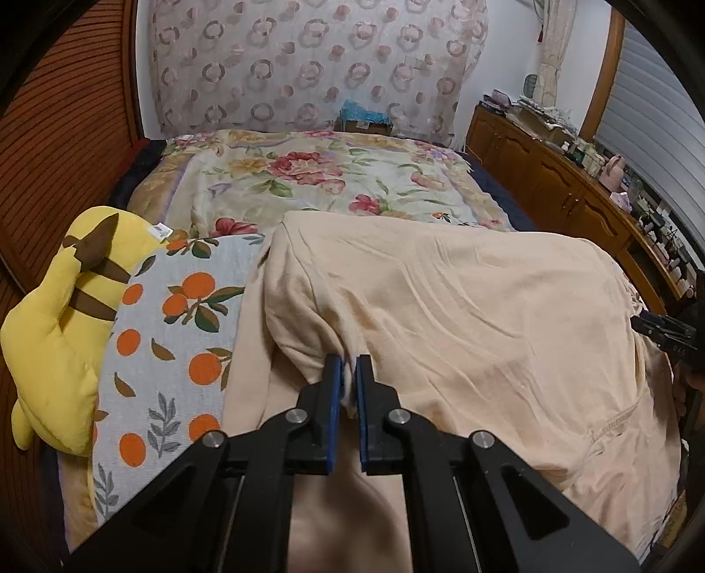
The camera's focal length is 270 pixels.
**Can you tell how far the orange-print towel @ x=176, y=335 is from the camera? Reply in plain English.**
14.6 centimeters.

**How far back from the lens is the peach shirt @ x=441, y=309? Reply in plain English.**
I'd say 17.3 centimeters.

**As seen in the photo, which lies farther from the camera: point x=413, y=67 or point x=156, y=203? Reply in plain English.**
Point x=413, y=67 sits farther back.

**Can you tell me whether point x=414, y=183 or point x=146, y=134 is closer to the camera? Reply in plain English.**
Point x=414, y=183 is nearer.

